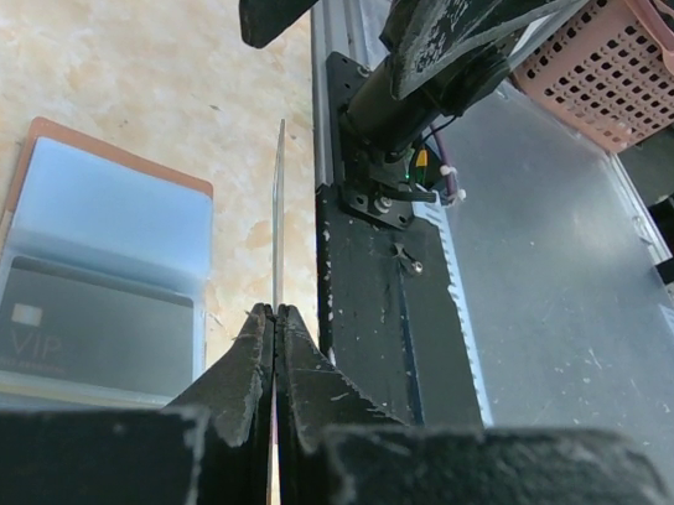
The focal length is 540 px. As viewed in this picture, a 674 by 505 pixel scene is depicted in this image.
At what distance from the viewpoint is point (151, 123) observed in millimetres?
323

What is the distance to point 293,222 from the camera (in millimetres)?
357

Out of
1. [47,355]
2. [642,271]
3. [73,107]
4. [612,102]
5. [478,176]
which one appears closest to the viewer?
[47,355]

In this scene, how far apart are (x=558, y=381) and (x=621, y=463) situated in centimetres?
44.3

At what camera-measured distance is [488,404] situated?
1.222 ft

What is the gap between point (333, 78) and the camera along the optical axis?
1.562ft

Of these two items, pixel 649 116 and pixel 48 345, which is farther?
pixel 649 116

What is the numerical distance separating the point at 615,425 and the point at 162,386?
0.383 metres

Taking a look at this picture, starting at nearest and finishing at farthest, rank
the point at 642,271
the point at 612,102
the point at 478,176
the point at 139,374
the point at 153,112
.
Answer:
the point at 139,374 < the point at 153,112 < the point at 478,176 < the point at 642,271 < the point at 612,102

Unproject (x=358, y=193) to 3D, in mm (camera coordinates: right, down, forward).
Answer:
(15, -44, 403)

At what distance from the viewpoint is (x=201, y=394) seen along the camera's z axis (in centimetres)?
8.2

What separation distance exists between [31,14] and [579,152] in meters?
0.719

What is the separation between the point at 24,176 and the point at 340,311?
193 mm

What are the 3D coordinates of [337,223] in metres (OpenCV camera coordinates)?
(-0.001, -0.021, 0.382)

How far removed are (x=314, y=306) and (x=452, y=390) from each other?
0.107m

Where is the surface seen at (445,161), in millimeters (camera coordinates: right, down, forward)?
(101, -87, 525)

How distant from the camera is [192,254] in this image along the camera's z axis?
0.268m

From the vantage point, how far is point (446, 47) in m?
0.130

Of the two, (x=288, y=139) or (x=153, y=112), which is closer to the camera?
(x=153, y=112)

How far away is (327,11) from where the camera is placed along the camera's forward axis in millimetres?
571

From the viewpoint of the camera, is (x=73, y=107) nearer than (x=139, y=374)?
No

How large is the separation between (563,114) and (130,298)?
0.747 m

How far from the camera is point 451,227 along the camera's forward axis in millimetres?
470
